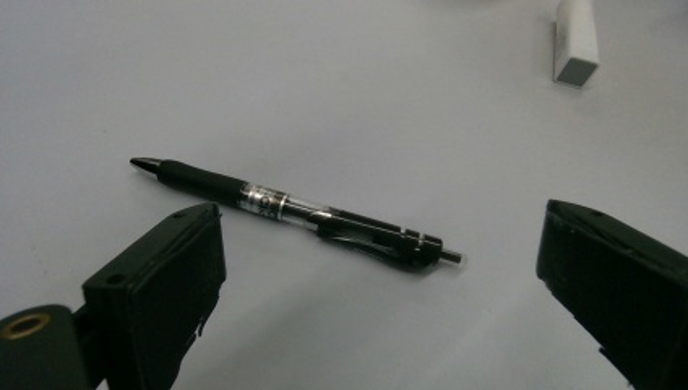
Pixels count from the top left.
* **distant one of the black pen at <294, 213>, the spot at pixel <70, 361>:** The black pen at <294, 213>.
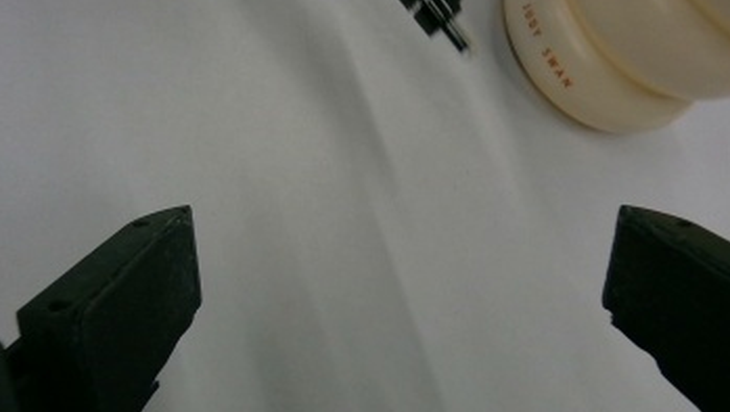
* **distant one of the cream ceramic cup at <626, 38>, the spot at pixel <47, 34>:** The cream ceramic cup at <626, 38>.
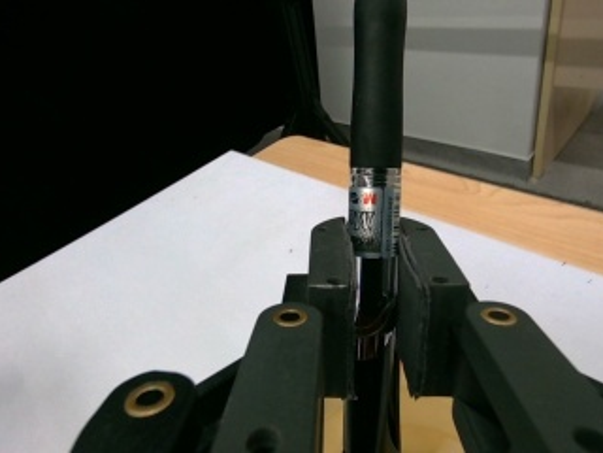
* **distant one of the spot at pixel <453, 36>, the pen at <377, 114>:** The spot at pixel <453, 36>.
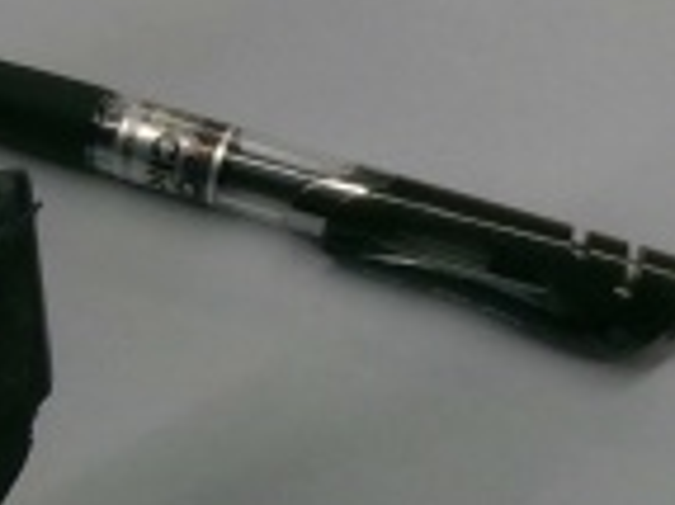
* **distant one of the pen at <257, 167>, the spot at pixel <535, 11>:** The spot at pixel <535, 11>.
